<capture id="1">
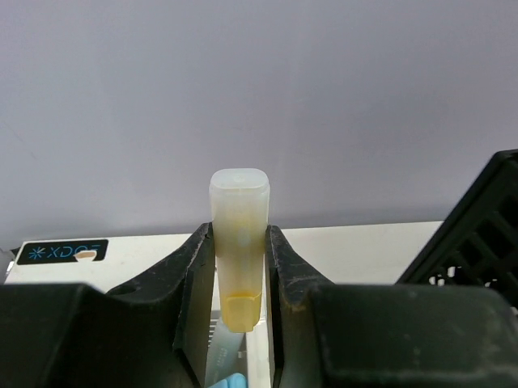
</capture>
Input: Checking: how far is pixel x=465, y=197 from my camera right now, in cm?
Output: The distance between the lens and pixel x=465, y=197 is 19.5 cm.
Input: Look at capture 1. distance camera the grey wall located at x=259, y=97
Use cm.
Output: The distance from the camera to the grey wall located at x=259, y=97 comes out to 31.6 cm.
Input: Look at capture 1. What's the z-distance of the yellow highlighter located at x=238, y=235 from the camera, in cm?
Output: The picture puts the yellow highlighter located at x=238, y=235 at a depth of 13.7 cm.
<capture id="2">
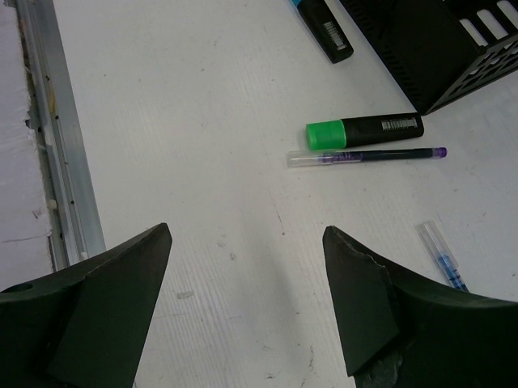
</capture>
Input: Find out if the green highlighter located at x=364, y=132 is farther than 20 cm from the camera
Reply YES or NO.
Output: YES
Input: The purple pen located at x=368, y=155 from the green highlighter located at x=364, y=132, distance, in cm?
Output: The actual distance between the purple pen located at x=368, y=155 and the green highlighter located at x=364, y=132 is close to 2.1 cm.
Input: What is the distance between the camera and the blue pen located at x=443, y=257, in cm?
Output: The range from the camera to the blue pen located at x=443, y=257 is 26.3 cm.
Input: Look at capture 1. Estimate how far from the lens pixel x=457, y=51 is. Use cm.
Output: In camera coordinates, pixel x=457, y=51 has a depth of 29.8 cm.
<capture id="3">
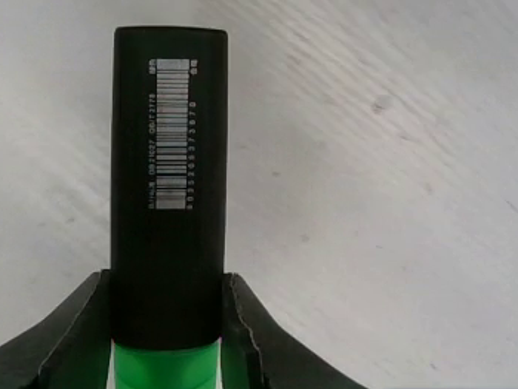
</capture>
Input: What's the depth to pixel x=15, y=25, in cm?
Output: The camera depth at pixel x=15, y=25 is 17.4 cm.
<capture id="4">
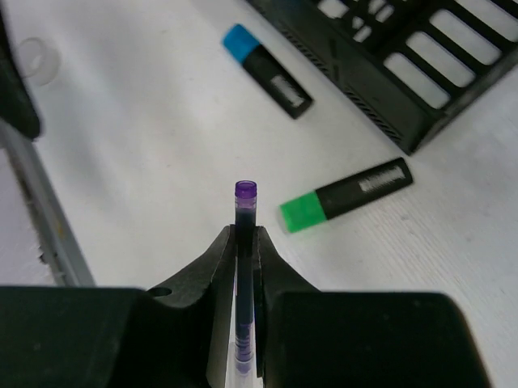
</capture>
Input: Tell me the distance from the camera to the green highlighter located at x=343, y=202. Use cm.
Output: The green highlighter located at x=343, y=202 appears at a camera distance of 25.0 cm.
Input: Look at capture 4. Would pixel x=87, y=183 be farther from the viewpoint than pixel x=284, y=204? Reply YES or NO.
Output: YES
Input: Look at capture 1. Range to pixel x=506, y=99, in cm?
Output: Pixel x=506, y=99 lies at roughly 34.7 cm from the camera.
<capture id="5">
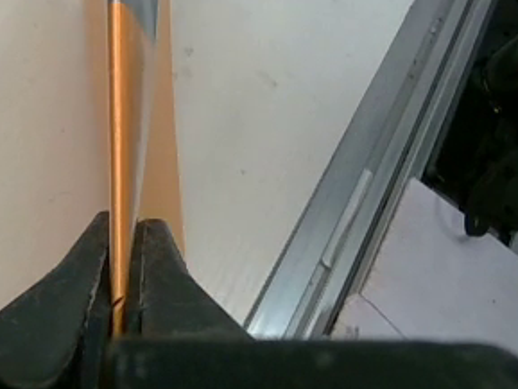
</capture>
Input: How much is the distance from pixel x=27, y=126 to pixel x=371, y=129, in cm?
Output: A string stretched from pixel x=27, y=126 to pixel x=371, y=129 would measure 21.5 cm.
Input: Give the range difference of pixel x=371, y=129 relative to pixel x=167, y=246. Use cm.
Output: Measured from the camera, pixel x=371, y=129 sits behind pixel x=167, y=246 by 33.1 cm.
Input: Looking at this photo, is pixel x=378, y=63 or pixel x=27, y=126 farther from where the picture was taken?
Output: Of the two, pixel x=378, y=63 and pixel x=27, y=126, the farther is pixel x=378, y=63.
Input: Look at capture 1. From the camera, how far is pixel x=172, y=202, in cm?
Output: The camera depth at pixel x=172, y=202 is 41.8 cm.
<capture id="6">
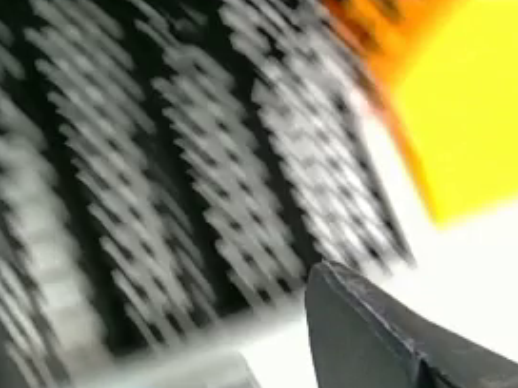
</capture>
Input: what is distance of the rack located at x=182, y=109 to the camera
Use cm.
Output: The rack located at x=182, y=109 has a depth from the camera of 53.4 cm.
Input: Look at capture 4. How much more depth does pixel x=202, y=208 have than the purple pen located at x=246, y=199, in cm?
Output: The depth offset of pixel x=202, y=208 relative to the purple pen located at x=246, y=199 is 16.4 cm.
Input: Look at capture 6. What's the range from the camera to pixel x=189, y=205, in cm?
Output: In camera coordinates, pixel x=189, y=205 has a depth of 50.6 cm.
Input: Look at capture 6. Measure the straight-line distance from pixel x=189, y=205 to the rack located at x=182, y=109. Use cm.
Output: Measured point to point, pixel x=189, y=205 and the rack located at x=182, y=109 are 7.5 cm apart.
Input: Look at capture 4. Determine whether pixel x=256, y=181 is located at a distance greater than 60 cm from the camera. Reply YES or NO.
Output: NO
